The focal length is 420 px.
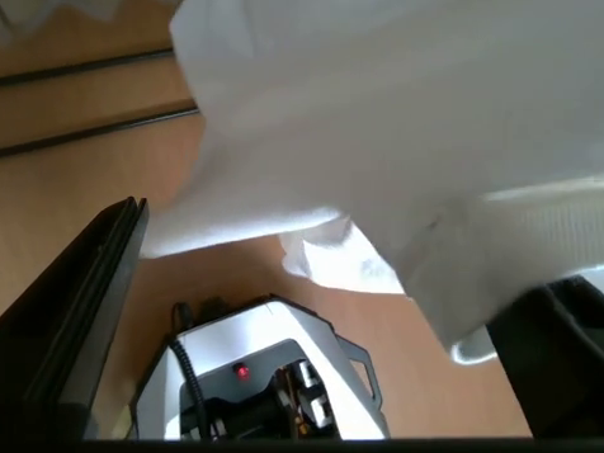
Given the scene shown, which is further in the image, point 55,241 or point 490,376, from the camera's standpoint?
point 490,376

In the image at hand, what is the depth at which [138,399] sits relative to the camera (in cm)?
78.5

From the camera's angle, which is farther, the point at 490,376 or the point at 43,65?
the point at 490,376

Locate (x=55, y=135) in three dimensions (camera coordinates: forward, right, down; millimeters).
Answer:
(991, -624, -231)

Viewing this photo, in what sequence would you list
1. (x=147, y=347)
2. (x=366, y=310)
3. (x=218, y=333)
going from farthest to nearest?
(x=366, y=310) > (x=147, y=347) > (x=218, y=333)

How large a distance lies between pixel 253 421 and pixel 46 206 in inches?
28.39

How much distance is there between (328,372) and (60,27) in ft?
3.548

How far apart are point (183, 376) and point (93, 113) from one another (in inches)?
27.45

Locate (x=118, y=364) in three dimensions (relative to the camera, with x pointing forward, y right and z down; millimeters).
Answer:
(992, -457, 344)

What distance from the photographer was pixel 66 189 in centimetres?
99.6

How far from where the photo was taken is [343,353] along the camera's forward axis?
97.1cm

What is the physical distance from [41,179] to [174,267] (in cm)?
39.6

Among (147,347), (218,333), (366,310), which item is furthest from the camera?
(366,310)

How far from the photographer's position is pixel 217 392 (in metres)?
0.872

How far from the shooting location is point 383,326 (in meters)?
1.310

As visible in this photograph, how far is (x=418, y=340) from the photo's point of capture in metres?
1.354

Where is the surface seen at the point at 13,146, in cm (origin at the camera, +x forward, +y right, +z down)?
(95.4, -71.0, -19.7)

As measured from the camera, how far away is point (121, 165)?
1.047 m

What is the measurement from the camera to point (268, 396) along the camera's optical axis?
950 mm

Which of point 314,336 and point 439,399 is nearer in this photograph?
point 314,336

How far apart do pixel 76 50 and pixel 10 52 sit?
15.3 cm

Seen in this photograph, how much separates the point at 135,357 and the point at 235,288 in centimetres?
31.0

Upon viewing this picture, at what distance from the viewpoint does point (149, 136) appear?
1077 millimetres
